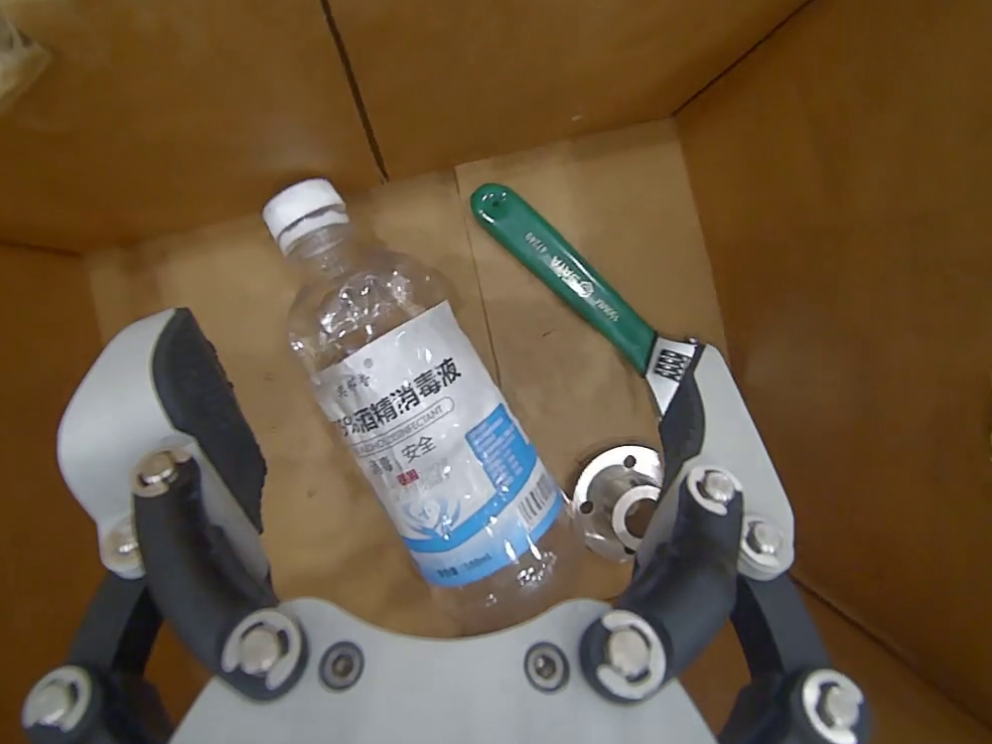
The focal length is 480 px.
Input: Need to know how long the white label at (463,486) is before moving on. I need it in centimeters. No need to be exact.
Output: about 9 cm
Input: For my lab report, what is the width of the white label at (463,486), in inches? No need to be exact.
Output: about 2 in
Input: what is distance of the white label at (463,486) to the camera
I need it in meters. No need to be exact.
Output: about 0.16 m
